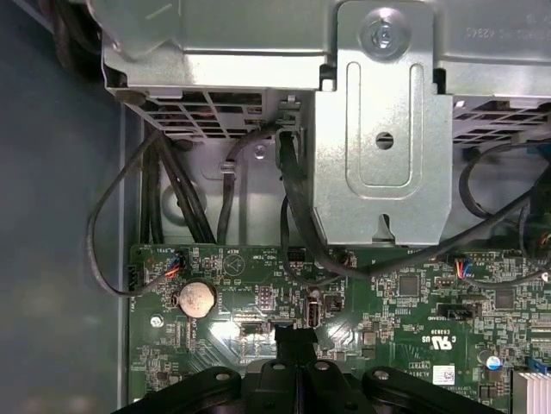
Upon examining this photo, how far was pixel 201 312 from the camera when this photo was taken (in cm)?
19.2

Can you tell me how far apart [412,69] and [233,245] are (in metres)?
0.129

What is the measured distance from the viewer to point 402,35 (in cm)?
11.8

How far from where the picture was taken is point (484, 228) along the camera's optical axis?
0.608ft

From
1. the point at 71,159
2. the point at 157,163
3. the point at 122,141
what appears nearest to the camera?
the point at 71,159

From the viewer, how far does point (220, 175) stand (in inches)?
8.47

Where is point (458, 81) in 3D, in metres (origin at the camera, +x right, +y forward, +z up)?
(0.065, 0.120, 0.046)

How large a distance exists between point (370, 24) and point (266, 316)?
0.511ft

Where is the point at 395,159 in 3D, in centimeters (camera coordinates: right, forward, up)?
(4.1, 11.7, 1.8)

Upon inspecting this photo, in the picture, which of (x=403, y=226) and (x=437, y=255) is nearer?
(x=403, y=226)

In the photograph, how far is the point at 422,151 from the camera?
0.117 meters

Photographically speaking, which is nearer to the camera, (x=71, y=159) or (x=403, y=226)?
(x=403, y=226)

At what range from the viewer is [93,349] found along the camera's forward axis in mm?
164

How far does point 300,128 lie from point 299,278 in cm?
9.5

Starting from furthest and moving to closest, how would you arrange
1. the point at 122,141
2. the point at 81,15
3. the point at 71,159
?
the point at 122,141
the point at 71,159
the point at 81,15

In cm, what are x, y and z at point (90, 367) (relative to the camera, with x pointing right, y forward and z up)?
(-8.9, 16.2, -7.5)

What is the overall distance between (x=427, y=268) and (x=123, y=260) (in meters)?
0.177

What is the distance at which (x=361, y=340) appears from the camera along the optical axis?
20.1 cm

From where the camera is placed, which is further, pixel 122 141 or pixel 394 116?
pixel 122 141

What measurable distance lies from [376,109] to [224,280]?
12.9 cm

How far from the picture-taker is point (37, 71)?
12.2cm

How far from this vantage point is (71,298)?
14.5cm
